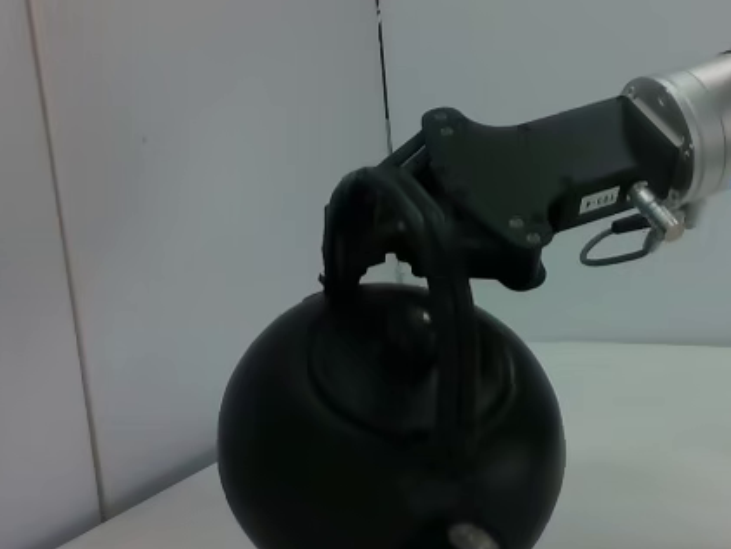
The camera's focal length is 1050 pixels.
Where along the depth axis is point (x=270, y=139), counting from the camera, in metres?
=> Roughly 0.776 metres.
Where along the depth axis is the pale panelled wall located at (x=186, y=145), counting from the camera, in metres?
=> Roughly 0.696 metres.
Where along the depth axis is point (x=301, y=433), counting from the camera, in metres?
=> Roughly 0.334 metres.
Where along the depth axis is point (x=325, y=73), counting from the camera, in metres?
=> Roughly 0.843 metres.
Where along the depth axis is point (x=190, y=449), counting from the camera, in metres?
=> Roughly 0.698 metres.
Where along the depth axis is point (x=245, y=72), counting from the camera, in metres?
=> Roughly 0.751 metres.
